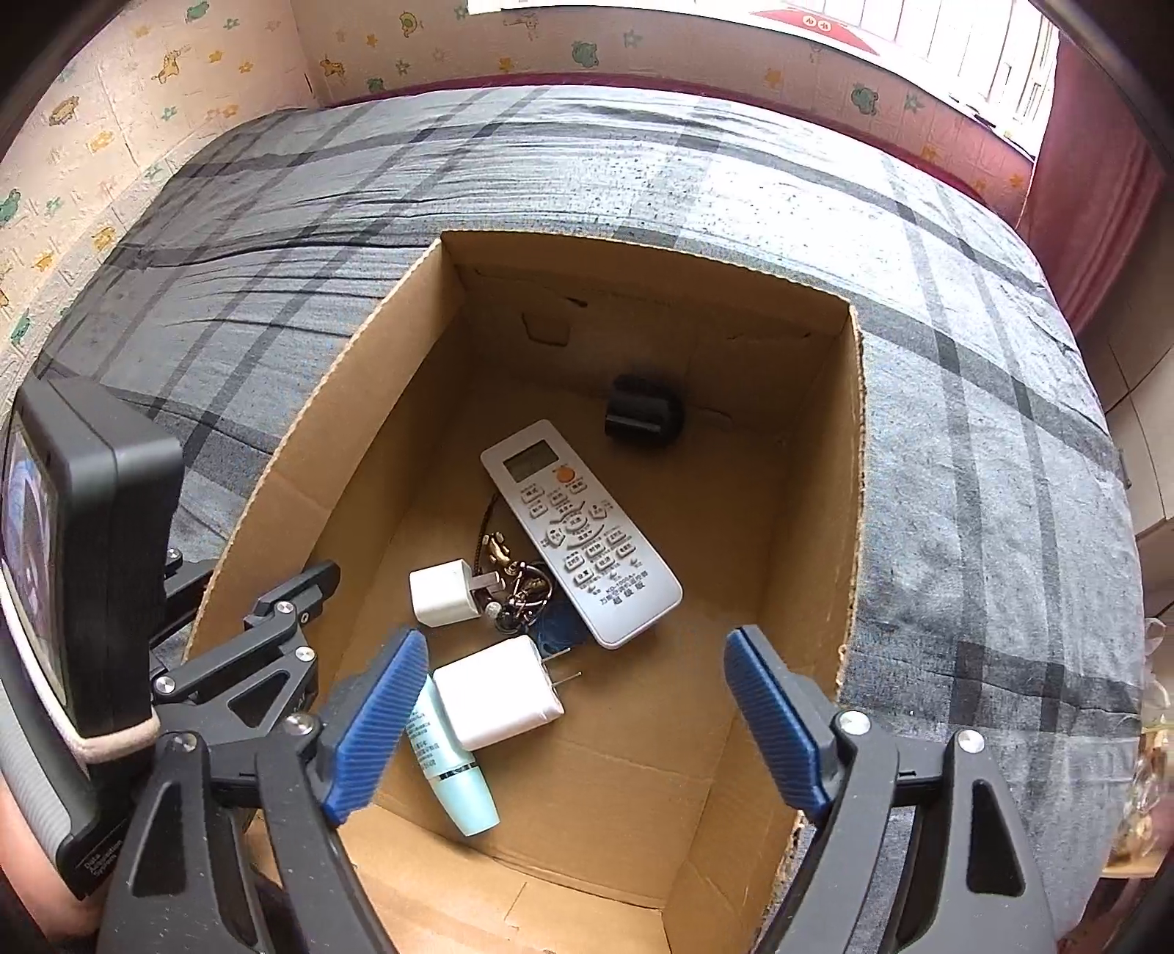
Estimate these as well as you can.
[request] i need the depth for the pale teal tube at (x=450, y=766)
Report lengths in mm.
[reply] About 178 millimeters from the camera.
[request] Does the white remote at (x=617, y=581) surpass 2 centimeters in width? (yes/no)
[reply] yes
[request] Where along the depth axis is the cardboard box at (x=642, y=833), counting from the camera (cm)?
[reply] Close to 18.1 centimeters.
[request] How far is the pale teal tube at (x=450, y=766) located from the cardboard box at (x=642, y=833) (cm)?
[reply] I'd say 10.0 centimeters.
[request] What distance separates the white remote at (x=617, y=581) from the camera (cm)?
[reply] Roughly 21.1 centimeters from the viewpoint.
